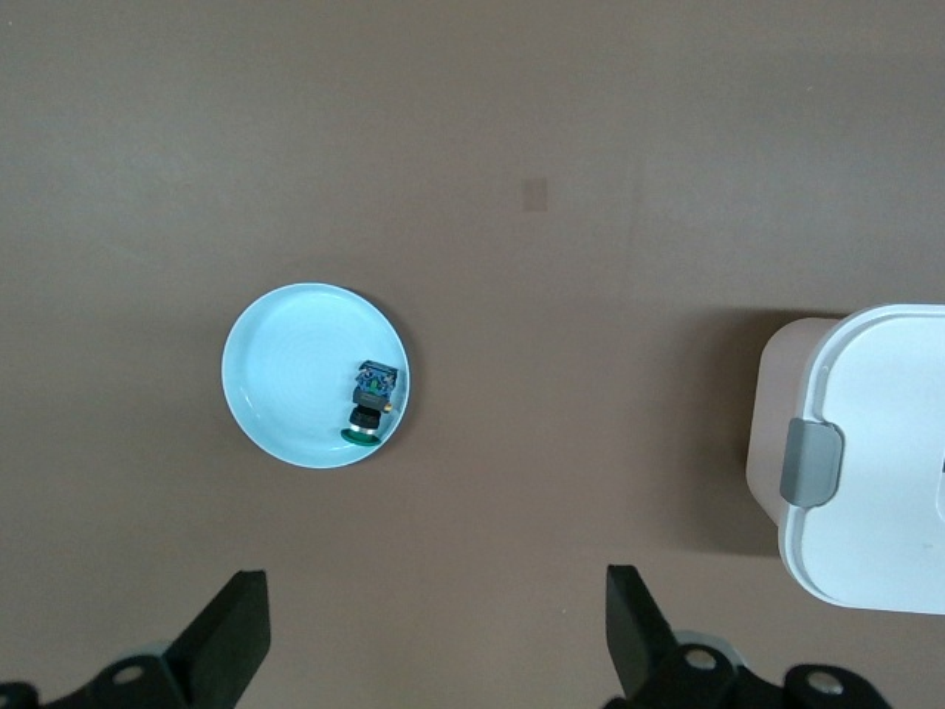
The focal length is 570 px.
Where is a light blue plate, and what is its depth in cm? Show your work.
Location: (297, 347)
Opposite edges: (315, 284), (315, 467)
Span in pixels = 467 − 284 = 183 px
Physical span ≈ 18.3 cm
Depth = focal length × physical span ÷ span in pixels = 570 × 18.3 ÷ 183 = 57.0 cm
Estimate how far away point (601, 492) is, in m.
0.585
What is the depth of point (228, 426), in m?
0.587
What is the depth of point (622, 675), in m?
0.133
